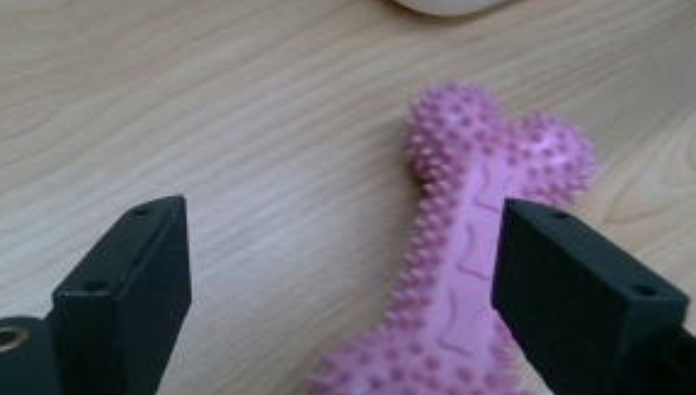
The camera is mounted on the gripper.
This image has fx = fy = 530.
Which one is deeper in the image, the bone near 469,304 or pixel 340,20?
Pixel 340,20
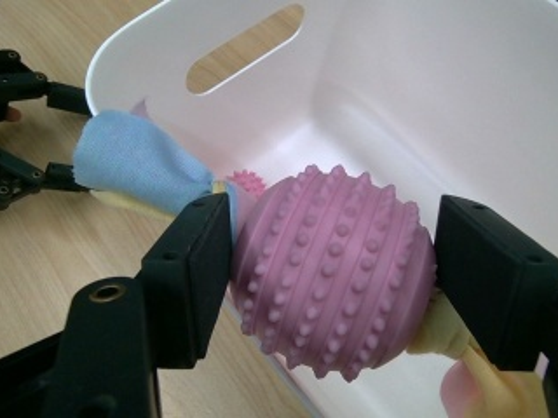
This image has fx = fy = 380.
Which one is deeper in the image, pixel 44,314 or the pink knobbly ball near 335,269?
Pixel 44,314
